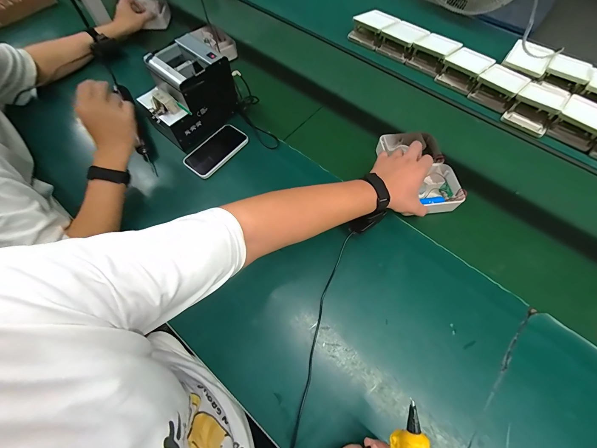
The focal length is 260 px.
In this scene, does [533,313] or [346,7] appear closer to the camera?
[533,313]

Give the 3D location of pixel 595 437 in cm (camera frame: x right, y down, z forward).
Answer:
(43.4, 31.1, 38.5)

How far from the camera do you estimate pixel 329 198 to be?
0.401 metres

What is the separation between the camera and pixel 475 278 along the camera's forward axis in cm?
49.3

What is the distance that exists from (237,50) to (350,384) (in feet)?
2.953

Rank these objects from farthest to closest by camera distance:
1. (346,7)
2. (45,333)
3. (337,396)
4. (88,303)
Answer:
(346,7) > (337,396) > (88,303) > (45,333)

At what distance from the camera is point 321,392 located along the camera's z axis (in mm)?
416

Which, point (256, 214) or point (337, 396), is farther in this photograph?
point (337, 396)

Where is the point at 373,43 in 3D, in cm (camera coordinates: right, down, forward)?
(22.9, -54.7, 80.3)

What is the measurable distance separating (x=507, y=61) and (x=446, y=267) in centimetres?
67.3

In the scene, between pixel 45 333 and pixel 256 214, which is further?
pixel 256 214

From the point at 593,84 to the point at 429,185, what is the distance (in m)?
0.576

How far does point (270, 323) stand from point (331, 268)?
0.147m

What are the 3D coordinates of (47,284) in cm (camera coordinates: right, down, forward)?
(-18.0, 4.3, 18.9)

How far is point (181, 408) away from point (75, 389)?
13.4 cm

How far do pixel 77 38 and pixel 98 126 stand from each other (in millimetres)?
431

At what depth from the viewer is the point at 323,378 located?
0.424 metres

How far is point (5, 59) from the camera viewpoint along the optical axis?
603 mm

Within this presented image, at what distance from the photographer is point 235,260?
34.0 cm

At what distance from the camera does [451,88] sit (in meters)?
0.730

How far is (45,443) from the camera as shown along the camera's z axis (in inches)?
6.43

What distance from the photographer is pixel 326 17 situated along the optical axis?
3.248 feet

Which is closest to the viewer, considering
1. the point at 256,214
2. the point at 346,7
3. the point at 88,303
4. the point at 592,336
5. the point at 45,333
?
the point at 45,333
